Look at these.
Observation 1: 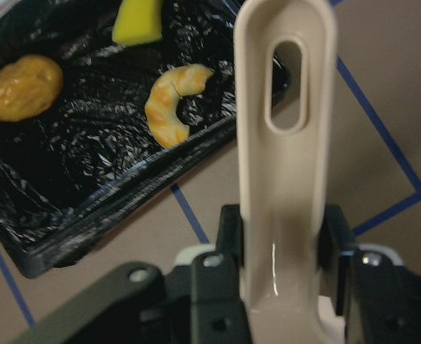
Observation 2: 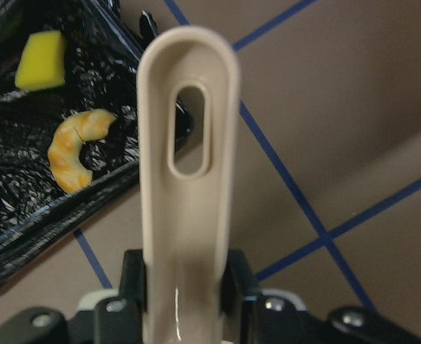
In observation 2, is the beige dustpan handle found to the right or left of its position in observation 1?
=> left
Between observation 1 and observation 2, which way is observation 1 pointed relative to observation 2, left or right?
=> left
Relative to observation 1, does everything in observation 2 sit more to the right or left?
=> left
